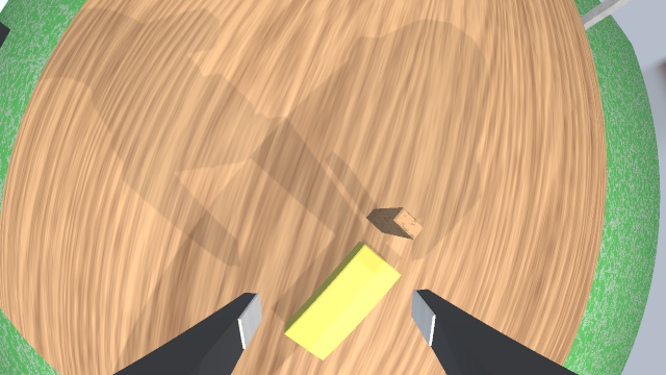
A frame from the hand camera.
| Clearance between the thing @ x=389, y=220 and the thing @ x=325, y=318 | 14 mm |
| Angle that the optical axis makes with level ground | 81 degrees |
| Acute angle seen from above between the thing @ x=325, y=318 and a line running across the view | 49 degrees |
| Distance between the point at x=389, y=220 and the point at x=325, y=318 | 70 mm |
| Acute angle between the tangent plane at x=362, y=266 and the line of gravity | 90 degrees |
